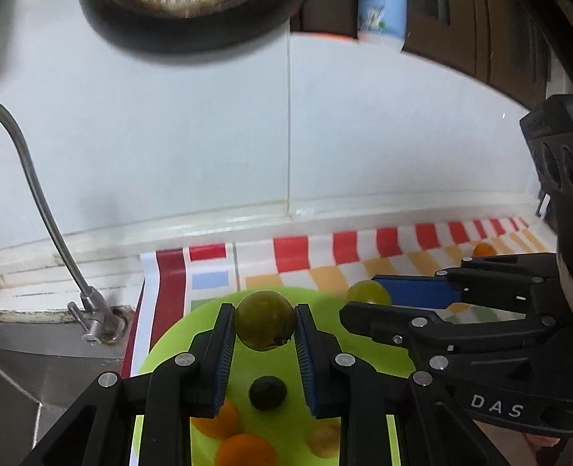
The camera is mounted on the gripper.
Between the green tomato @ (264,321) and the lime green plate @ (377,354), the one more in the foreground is the green tomato.
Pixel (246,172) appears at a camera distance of 26.9 cm.
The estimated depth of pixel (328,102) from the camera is 24.5 cm.
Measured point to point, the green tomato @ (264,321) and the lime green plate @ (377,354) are 13.8 cm apart.
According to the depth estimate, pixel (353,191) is 31.6 cm from the camera.
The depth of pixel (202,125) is 22.8 cm.
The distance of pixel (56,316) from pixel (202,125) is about 29.2 cm.
